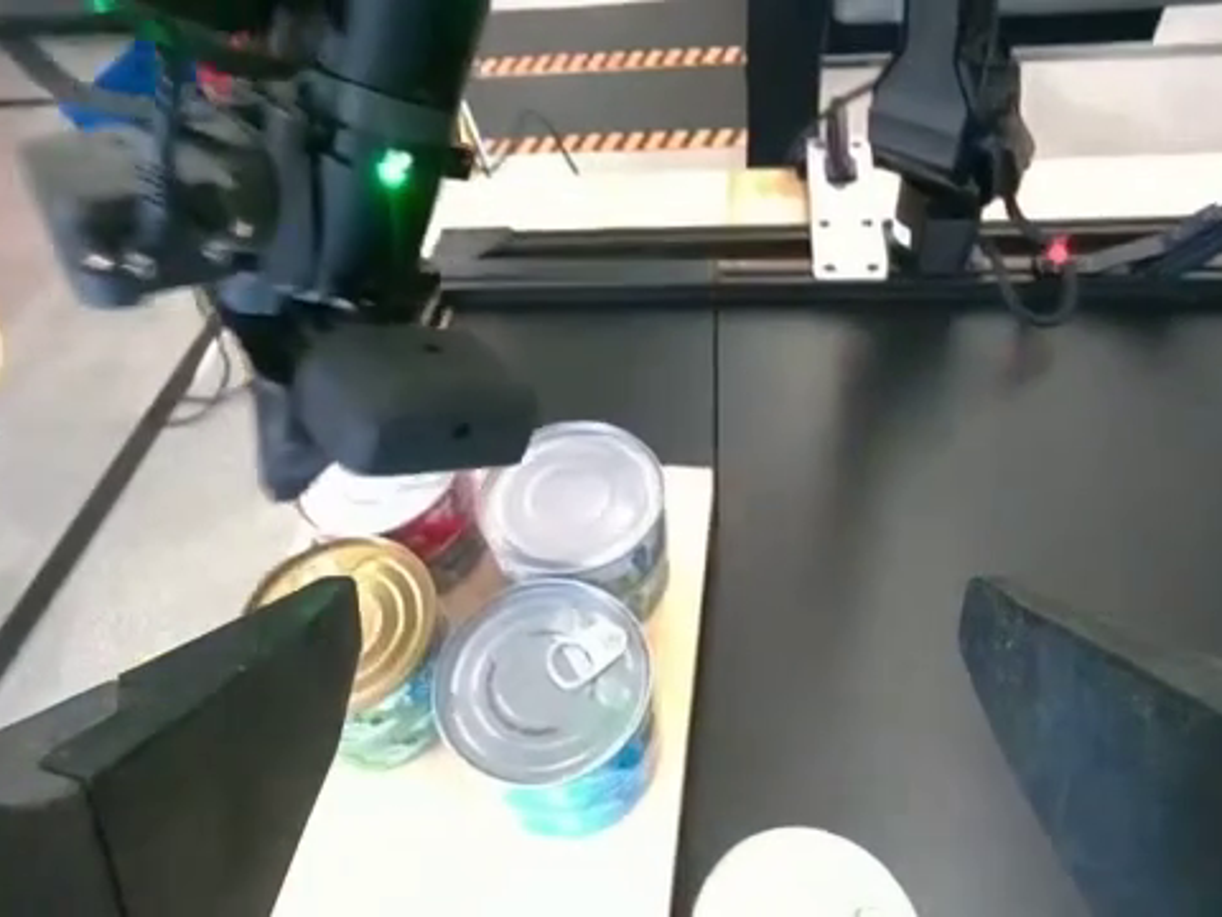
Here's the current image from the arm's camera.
1. Check whether the width of the tin at pixel (546,722) is under 22 cm. (Y/N)
Y
